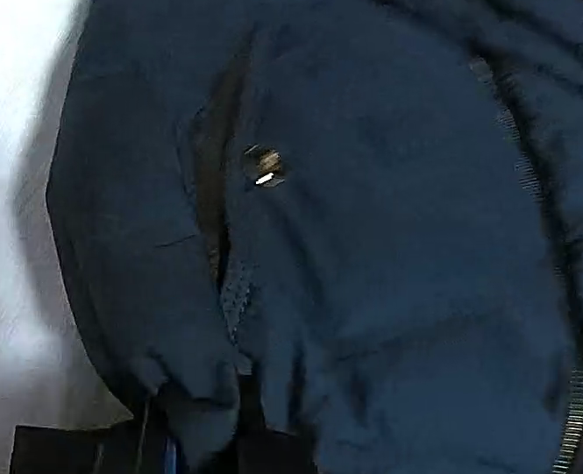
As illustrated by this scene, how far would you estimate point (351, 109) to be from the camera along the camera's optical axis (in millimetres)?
219

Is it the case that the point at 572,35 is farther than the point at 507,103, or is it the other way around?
the point at 572,35

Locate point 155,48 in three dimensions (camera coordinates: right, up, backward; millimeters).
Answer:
(-52, 75, -199)

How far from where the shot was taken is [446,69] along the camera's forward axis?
0.28 metres

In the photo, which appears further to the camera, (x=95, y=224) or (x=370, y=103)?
(x=370, y=103)

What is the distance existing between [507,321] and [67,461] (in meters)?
0.16

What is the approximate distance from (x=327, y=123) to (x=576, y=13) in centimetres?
30.3

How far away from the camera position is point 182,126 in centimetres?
18.1

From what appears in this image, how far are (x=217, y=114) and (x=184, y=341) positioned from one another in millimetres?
101

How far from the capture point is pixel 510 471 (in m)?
0.17

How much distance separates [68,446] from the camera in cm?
10.3

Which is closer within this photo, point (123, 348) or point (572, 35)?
point (123, 348)

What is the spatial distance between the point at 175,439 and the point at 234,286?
5.7 cm

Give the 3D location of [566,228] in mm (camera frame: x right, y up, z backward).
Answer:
(139, 5, -243)

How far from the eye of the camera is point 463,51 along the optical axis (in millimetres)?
311

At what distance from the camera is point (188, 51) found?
0.674 feet

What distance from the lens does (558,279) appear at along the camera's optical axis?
0.23 m

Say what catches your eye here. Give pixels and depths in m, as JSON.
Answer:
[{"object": "dark navy padded jacket", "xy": [388, 213], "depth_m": 0.195}]
